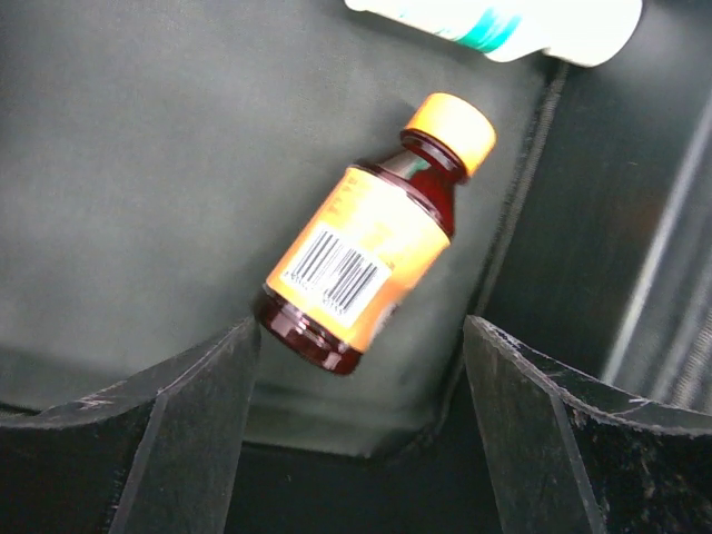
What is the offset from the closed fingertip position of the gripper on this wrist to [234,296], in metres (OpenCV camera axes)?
(-0.052, -0.009, 0.028)

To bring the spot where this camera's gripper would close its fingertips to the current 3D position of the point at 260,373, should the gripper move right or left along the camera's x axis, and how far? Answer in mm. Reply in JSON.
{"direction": "left", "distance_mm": 43}

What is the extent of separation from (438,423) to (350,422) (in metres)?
0.043

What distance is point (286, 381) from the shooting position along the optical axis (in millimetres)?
189

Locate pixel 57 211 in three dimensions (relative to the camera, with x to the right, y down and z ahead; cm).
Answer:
(-11.0, -2.2, 15.5)

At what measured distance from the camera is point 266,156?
170 mm

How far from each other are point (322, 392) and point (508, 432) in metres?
0.105

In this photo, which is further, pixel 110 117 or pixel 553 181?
pixel 553 181

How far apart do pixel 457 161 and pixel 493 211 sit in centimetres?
6.4

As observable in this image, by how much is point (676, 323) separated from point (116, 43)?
0.653ft

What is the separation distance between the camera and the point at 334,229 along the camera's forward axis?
141 mm

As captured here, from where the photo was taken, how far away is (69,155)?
0.500ft

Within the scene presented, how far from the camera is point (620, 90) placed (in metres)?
0.151

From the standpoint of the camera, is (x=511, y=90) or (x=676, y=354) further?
(x=511, y=90)

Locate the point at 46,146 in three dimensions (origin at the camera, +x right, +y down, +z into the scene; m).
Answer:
(-0.111, -0.044, 0.150)

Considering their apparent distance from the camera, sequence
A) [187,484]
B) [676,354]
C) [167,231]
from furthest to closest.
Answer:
1. [167,231]
2. [676,354]
3. [187,484]

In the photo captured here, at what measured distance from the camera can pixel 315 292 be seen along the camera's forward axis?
0.140m

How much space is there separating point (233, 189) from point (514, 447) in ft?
0.432

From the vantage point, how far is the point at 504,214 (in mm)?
198

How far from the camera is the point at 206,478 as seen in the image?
0.099 metres

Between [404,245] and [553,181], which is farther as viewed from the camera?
[553,181]

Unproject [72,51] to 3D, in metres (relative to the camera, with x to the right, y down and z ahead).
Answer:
(-0.099, -0.075, 0.146)

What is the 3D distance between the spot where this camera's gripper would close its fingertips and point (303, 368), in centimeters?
5.4

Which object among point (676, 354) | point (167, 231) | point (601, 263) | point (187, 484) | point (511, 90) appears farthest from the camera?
point (511, 90)

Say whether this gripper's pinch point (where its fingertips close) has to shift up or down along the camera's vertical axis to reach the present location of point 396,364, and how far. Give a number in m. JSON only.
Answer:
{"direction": "down", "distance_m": 0.024}

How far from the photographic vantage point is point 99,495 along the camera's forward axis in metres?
0.061

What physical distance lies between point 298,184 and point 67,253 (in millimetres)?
89
